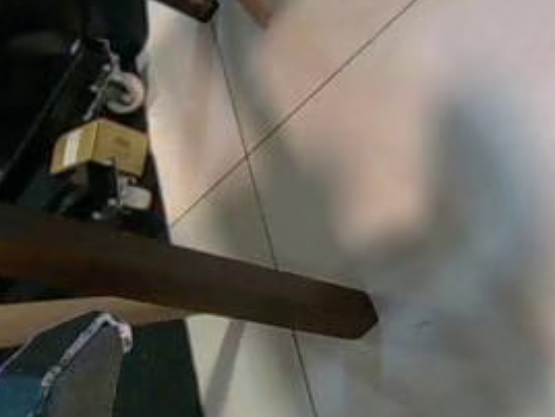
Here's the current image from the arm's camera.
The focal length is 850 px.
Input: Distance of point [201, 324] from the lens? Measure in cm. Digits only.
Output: 120.3
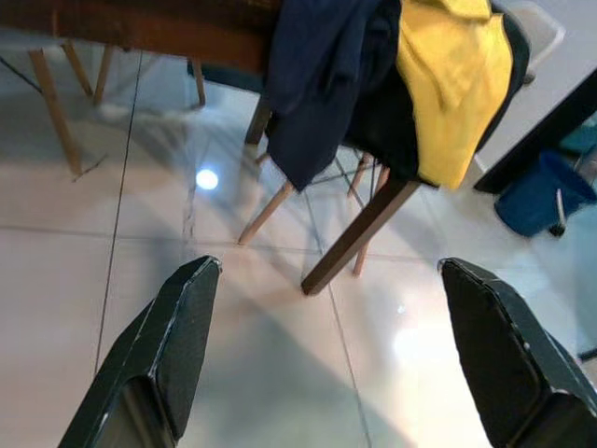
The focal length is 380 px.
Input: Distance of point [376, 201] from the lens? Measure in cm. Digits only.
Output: 84.8
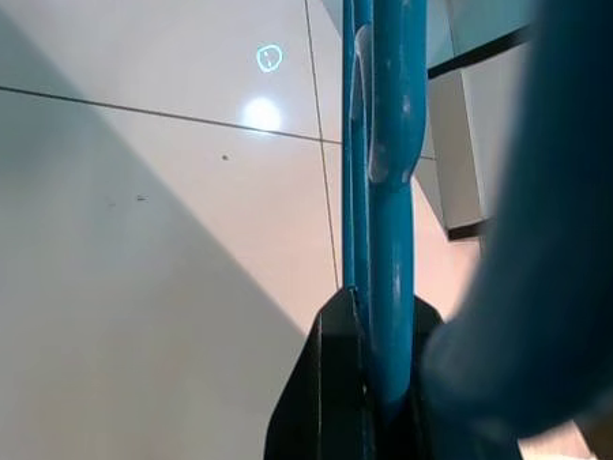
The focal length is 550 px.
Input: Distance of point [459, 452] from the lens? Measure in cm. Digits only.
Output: 6.7
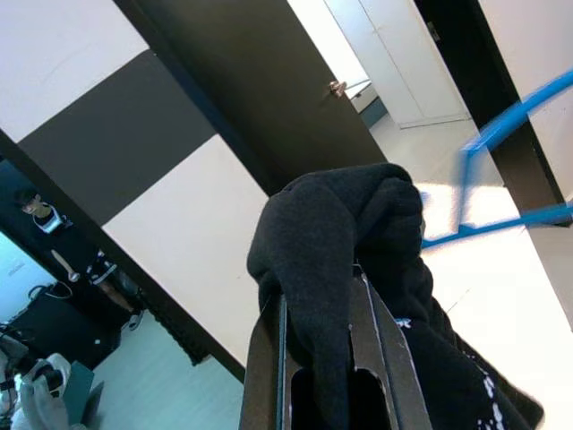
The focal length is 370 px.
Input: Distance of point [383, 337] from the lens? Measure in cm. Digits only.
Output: 7.0
